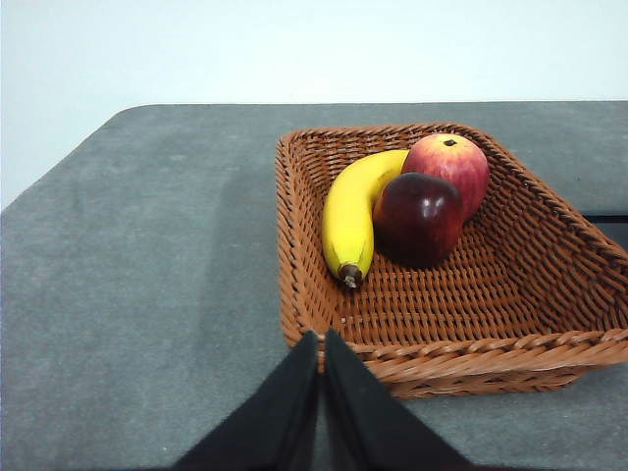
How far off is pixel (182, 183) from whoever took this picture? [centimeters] 46.7 cm.
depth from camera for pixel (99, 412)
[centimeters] 23.6 cm.
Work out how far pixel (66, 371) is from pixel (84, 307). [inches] 2.2 in.
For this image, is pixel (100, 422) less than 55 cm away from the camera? Yes.
